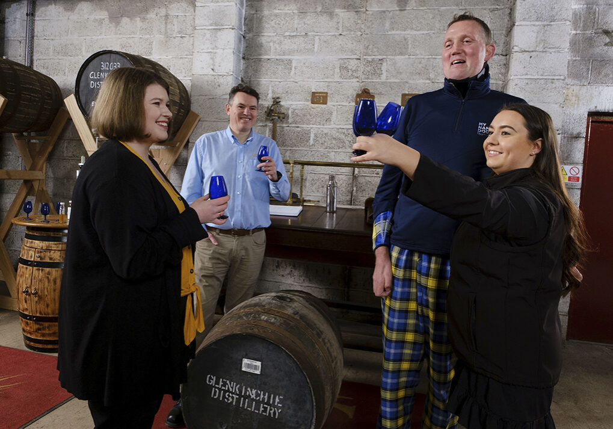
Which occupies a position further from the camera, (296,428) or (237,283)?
(237,283)

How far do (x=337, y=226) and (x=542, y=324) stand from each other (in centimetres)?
172

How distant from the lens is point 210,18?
371 centimetres

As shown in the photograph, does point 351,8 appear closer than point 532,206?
No

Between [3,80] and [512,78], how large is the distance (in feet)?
12.8

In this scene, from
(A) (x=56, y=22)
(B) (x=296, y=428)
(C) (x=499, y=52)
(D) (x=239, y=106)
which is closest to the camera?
(B) (x=296, y=428)

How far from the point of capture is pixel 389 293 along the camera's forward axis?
189 cm

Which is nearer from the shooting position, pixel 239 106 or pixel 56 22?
pixel 239 106

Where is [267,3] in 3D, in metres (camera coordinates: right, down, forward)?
(-0.33, -1.83, 3.81)

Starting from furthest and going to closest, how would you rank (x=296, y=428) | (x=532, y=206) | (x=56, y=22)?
(x=56, y=22) → (x=296, y=428) → (x=532, y=206)

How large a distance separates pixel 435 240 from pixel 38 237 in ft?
8.86

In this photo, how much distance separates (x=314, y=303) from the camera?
2172mm

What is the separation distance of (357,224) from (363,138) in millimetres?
1967

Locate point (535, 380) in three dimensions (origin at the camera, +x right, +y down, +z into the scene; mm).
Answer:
(631, 457, 1213)

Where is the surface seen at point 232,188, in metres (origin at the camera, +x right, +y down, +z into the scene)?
(-0.46, -0.16, 2.72)

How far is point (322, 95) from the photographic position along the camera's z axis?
3791 mm

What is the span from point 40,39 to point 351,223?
12.1ft

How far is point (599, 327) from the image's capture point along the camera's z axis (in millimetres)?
3611

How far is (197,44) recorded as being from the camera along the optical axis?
3.76 m

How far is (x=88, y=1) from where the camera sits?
417cm

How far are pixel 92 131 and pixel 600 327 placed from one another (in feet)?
15.0

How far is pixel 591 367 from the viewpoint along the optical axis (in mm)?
3199

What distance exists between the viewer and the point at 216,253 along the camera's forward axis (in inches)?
106
